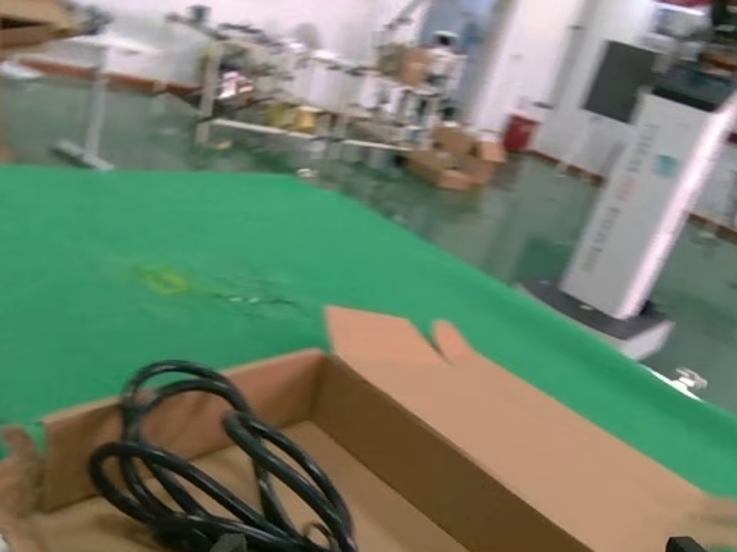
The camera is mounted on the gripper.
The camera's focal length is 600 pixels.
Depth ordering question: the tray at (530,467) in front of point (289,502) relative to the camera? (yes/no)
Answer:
No.
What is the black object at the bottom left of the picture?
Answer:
It is a loosely coiled black cable.
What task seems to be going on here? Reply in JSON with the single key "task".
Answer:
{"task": "packing a cable into a cardboard box or taking it out"}
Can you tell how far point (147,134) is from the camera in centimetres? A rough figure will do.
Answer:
Roughly 401 centimetres.
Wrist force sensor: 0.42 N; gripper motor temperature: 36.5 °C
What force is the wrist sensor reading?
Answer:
The wrist force sensor reads 0.42 N.
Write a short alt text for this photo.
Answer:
An open cardboard box holding a coiled black cable sits on a green surface in a large, blurry workshop.
